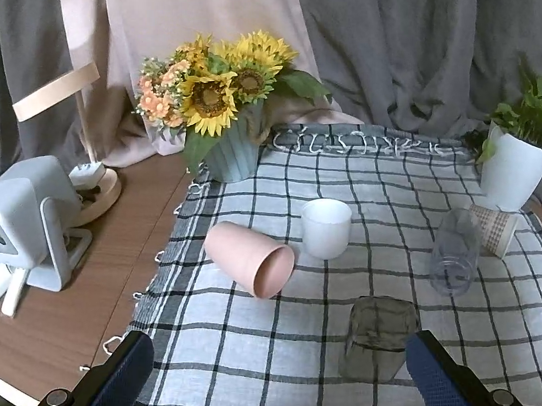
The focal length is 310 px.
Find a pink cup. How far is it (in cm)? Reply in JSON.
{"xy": [253, 259], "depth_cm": 34.5}
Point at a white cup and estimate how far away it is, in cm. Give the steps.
Position in the image: (326, 219)
Edges: (326, 198), (326, 259)
Apparent size = 259 - 198 = 61 px
Physical size ≈ 8.4 cm
Distance = focal length * physical size / apparent size = 310 * 8.4 / 61 = 42.7 cm
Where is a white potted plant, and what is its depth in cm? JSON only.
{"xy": [521, 144], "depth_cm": 37.6}
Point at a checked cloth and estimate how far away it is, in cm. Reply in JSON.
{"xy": [245, 390], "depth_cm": 30.1}
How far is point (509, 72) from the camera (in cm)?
41.9
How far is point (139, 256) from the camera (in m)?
0.456
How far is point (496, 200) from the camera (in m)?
0.492
